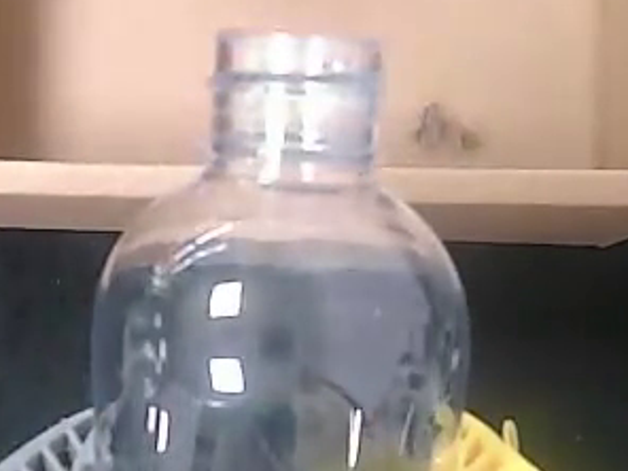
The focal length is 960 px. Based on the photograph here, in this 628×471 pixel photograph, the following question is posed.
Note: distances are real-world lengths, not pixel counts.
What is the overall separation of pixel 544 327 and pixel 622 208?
0.162ft

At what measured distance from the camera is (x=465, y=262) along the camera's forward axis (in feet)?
0.75

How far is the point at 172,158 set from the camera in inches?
9.35

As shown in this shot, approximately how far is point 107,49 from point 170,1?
0.02 m

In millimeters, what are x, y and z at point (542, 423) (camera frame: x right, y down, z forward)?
(52, 43, 222)

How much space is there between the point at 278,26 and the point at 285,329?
15.4 centimetres

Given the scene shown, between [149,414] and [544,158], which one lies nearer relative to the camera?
[149,414]

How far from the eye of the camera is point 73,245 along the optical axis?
23.4 cm

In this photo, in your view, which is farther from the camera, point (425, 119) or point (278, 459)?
point (425, 119)

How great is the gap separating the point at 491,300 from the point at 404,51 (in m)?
0.06

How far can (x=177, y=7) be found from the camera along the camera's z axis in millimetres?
244

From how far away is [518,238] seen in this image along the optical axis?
22.2cm

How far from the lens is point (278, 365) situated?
10.0 cm

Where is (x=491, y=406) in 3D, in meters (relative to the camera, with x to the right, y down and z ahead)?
(0.041, 0.039, 0.223)

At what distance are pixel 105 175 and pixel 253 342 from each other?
0.09 metres

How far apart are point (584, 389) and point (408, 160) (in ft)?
0.22

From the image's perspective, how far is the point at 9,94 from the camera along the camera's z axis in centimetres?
24.1

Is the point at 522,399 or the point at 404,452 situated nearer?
the point at 404,452

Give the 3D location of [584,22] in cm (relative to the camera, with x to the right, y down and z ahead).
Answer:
(6.4, -5.1, 24.0)

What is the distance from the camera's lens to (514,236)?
219 mm

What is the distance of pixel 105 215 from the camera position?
206 mm
